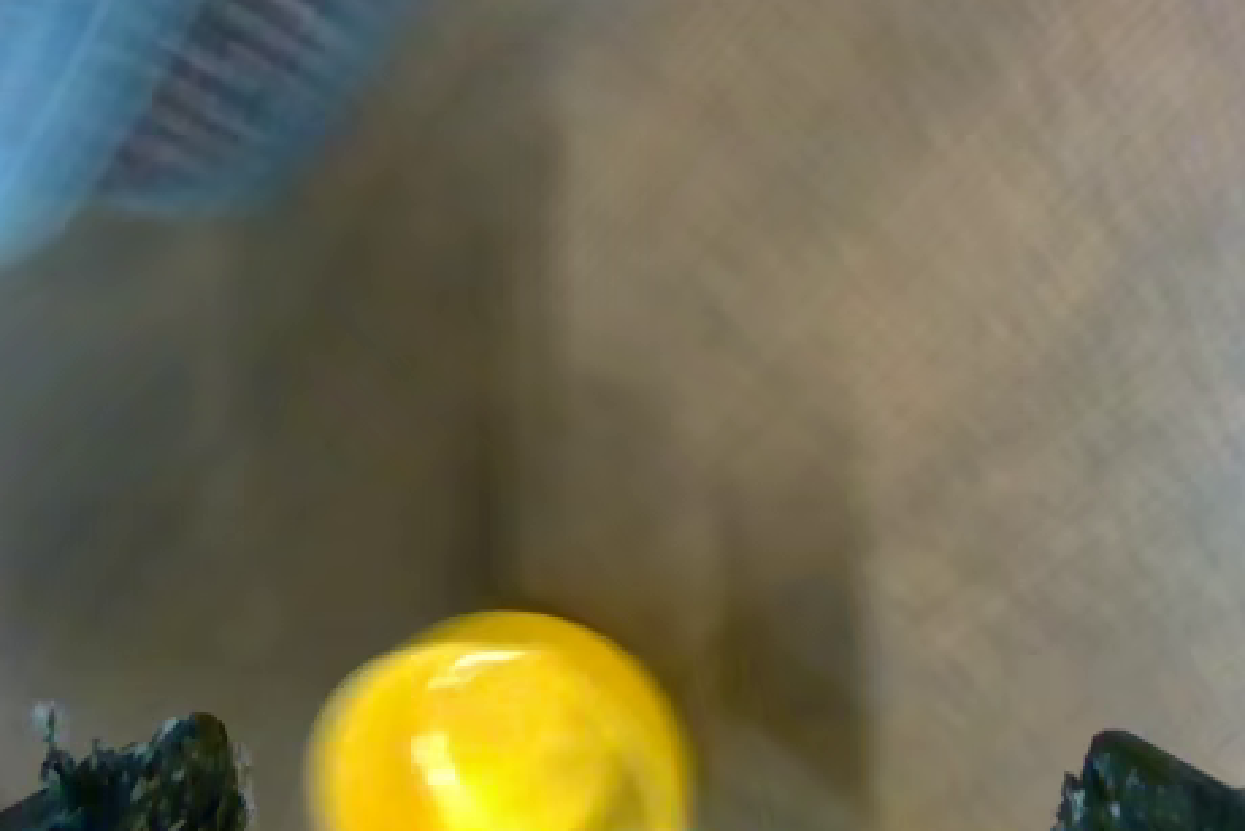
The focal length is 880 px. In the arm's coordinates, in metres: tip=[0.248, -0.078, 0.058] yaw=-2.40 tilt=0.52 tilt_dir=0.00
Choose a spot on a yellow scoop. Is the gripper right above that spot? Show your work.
Yellow scoop: pixel (499, 756)
Going straight down, the gripper lands at: (810, 616)
Error right in the image ≈ -0.061 m
Error up in the image ≈ -0.035 m
Image right, in the arm's axes = (cos(yaw), sin(yaw)) = (cos(-2.40), sin(-2.40)) = (-0.737, -0.675)
Image up, in the arm's axes = (-sin(yaw), cos(yaw)) = (0.675, -0.737)
Move = error right × image right + error up × image up = -0.061 × (-0.737, -0.675) + (-0.035) × (0.675, -0.737) = (0.021, 0.067) m
New position = tip + move = (0.248, -0.078) + (0.021, 0.067) = (0.269, -0.011) m
Distance to move = √(0.021² + 0.067²) = 0.070 m
Lined up (within 0.02 m)? 0.070 ≥ 0.02, so no
